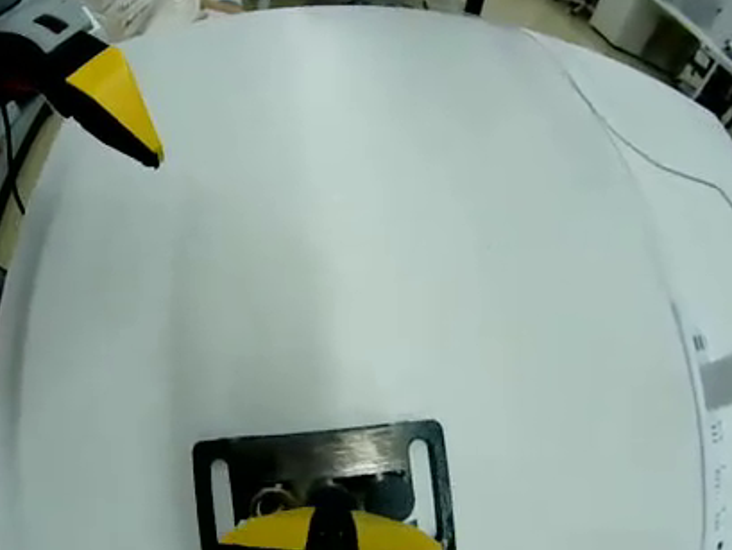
(1) How far is pixel column 47, row 217 from the spot at pixel column 323, row 454? A rough figure will do. Say it as you would aloud.
Solution: Eleven inches.
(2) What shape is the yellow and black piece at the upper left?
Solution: It is a wedge that tapers to a narrow tip.
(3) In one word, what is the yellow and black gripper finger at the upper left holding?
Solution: Nothing
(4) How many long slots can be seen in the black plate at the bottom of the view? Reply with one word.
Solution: Two
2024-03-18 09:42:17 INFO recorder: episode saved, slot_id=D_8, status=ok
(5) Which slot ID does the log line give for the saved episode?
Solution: Slot ID D_8
